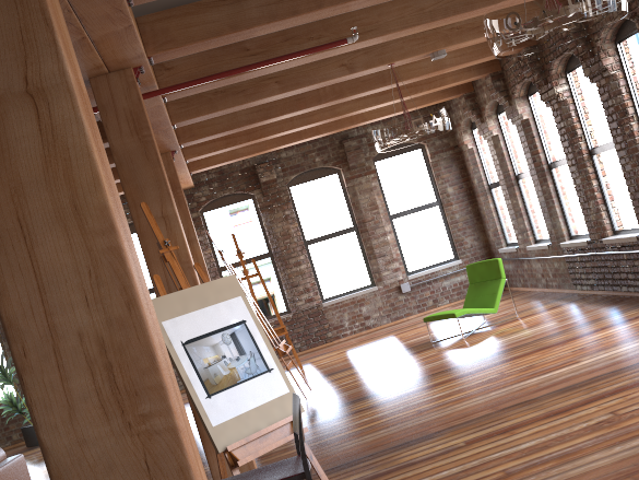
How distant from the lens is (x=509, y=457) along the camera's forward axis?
19.2ft

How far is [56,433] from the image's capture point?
83.0 inches

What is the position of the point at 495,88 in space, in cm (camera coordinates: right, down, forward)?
(235, -203, 1282)

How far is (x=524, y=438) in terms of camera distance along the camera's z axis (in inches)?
243

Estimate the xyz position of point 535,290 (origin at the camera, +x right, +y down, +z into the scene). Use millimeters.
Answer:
(3224, 749, 14262)

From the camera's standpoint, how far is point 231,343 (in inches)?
227

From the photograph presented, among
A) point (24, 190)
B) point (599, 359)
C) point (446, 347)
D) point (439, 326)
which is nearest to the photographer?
point (24, 190)

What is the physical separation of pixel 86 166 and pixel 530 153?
11.2 m

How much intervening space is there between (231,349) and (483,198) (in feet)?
34.7

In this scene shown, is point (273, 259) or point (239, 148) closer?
point (239, 148)

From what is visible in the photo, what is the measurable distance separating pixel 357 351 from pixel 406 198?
138 inches

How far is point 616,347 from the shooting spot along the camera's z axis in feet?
26.8

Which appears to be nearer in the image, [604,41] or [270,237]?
[604,41]

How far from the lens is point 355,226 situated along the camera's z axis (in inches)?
634

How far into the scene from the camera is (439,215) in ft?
53.3

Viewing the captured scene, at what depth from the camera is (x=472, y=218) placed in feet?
53.0

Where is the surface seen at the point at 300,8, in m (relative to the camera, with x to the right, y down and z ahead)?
(-0.12, -1.58, 6.65)

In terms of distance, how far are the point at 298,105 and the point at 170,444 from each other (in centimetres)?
914

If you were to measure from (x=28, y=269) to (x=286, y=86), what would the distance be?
7.63 meters

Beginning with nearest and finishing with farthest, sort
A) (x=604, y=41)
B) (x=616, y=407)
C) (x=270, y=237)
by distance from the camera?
(x=616, y=407), (x=604, y=41), (x=270, y=237)

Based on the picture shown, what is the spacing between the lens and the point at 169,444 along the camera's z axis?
2.13m

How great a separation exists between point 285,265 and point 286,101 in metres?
5.18

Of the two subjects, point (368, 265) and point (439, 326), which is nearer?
point (439, 326)
